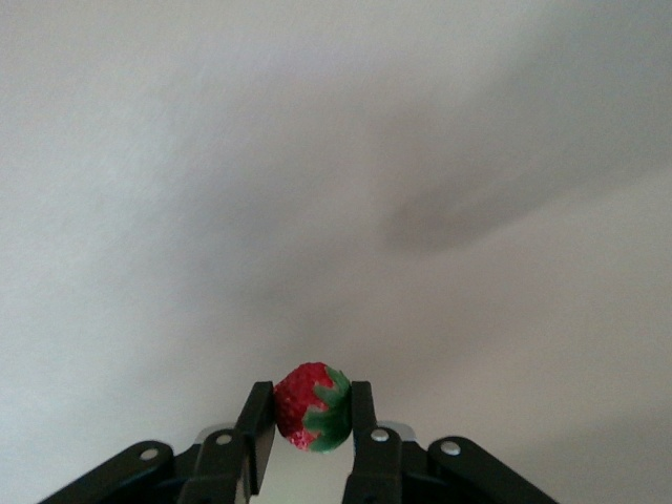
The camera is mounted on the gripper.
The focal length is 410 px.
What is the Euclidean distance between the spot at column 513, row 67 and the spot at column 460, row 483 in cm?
17.8 cm
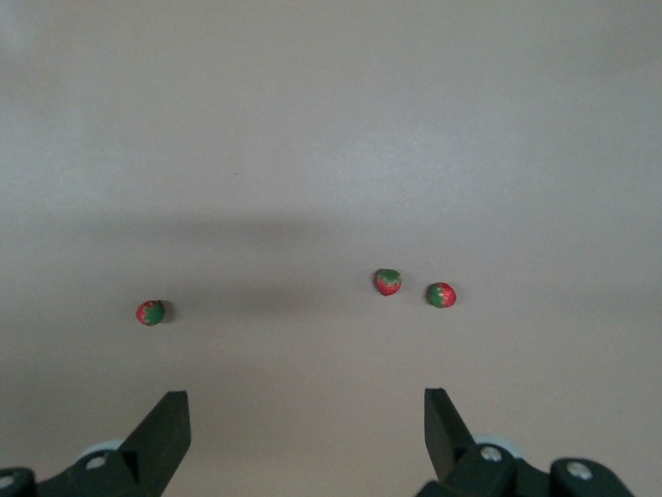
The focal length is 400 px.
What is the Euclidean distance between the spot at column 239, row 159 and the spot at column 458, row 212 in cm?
28.6 cm
